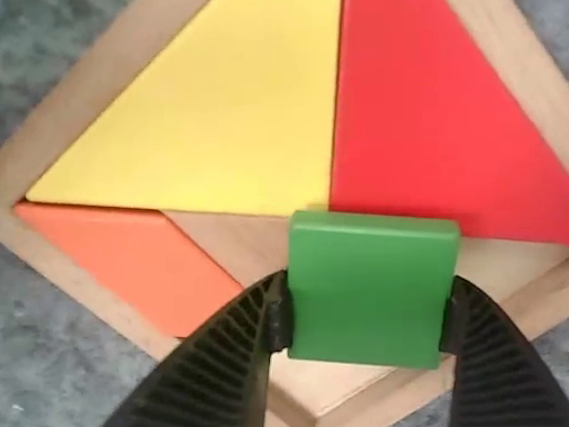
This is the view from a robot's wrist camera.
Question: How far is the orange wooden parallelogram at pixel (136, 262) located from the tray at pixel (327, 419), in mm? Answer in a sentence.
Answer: It comes to 75 millimetres.

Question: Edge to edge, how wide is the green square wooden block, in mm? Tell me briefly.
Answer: Close to 40 millimetres.

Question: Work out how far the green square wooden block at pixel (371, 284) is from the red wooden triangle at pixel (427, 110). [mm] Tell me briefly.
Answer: ~44 millimetres

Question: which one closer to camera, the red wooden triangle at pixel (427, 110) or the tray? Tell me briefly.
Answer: The red wooden triangle.

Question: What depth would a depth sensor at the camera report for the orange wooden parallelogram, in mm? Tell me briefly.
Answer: Somewhere near 138 millimetres.

